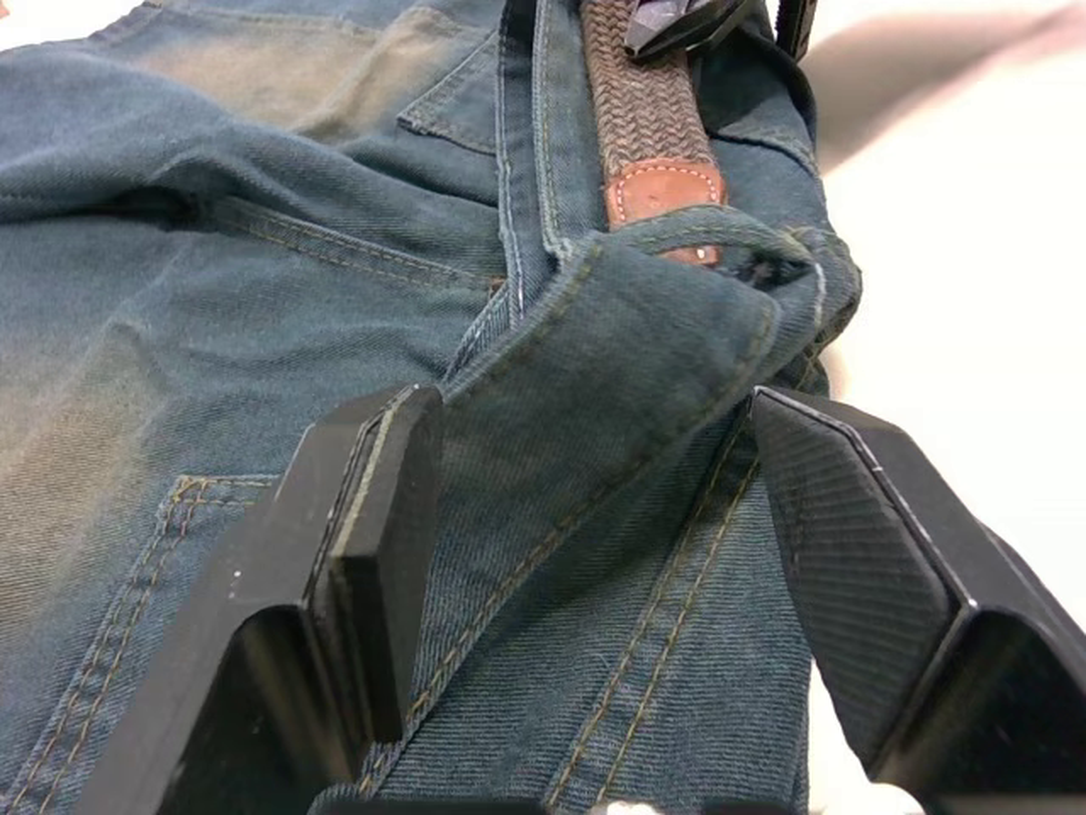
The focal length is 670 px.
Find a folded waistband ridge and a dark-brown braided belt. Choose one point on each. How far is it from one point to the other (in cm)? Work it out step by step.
Folded waistband ridge: pixel (620, 364), depth ≈ 13.3 cm
Dark-brown braided belt: pixel (645, 111), depth ≈ 21.2 cm
Difference in the image plane ≈ 8.8 cm
Depth difference = 21.2 - 13.3 = 7.9 cm
Total distance = √(difference in the image plane² + depth difference²) = √(8.8² + 7.9²) = 11.8 cm
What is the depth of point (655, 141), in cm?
20.4
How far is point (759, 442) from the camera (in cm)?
9.7
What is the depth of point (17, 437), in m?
0.19
